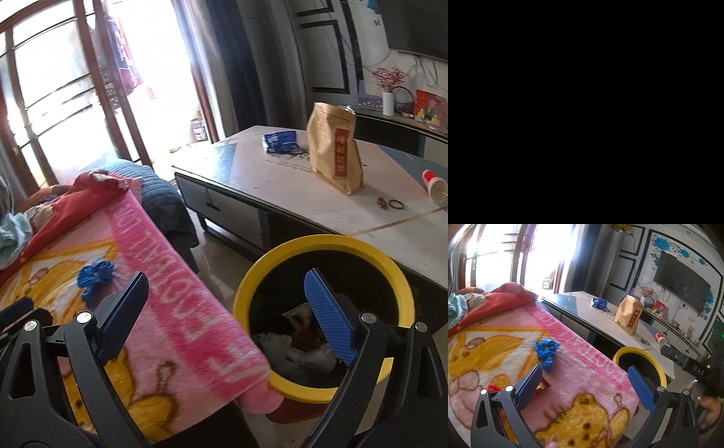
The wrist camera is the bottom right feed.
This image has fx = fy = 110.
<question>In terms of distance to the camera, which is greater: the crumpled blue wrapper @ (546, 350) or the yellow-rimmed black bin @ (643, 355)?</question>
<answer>The yellow-rimmed black bin.</answer>
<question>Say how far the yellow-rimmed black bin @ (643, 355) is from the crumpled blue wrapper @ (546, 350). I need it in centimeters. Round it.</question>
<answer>Around 44 centimeters.</answer>
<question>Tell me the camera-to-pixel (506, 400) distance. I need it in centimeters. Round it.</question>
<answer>Around 5 centimeters.</answer>
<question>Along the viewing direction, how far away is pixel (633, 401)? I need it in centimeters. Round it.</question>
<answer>Around 20 centimeters.</answer>
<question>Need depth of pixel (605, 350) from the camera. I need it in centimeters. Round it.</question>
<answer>Around 72 centimeters.</answer>
